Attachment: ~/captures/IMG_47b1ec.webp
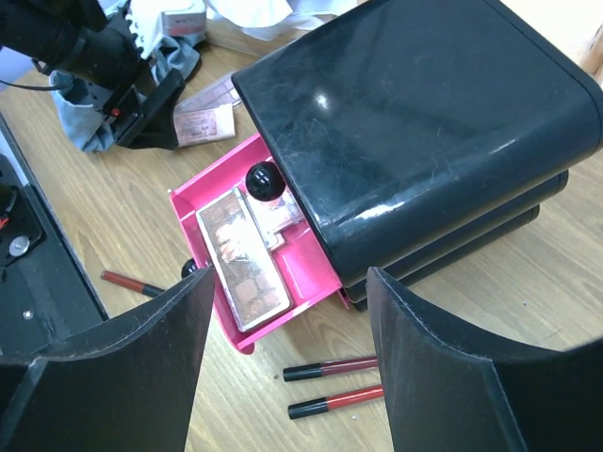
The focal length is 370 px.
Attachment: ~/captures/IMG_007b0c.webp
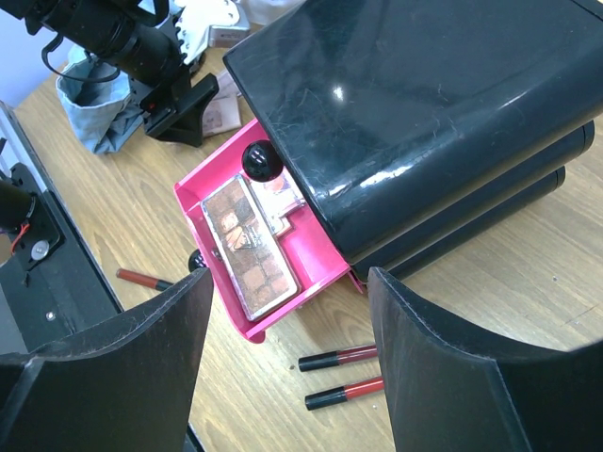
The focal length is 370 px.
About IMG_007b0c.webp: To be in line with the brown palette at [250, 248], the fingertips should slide 40 mm to the left.
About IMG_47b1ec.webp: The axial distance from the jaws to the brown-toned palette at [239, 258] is 112 mm.
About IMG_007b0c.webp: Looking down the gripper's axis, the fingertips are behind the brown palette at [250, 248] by 112 mm.
